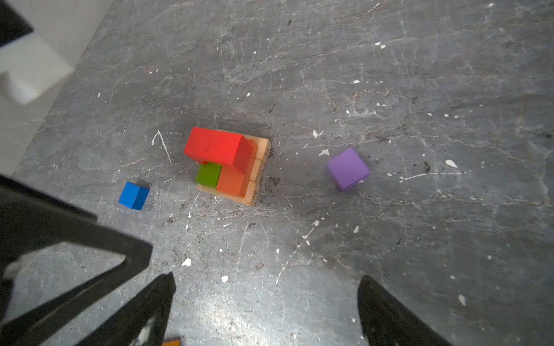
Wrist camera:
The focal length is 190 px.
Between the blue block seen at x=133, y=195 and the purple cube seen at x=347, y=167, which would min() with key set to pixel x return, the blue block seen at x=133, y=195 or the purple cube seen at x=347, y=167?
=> the blue block
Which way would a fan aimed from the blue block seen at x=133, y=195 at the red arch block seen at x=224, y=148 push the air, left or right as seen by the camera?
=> right
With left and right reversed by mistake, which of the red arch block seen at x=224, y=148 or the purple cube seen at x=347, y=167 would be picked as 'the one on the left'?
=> the purple cube
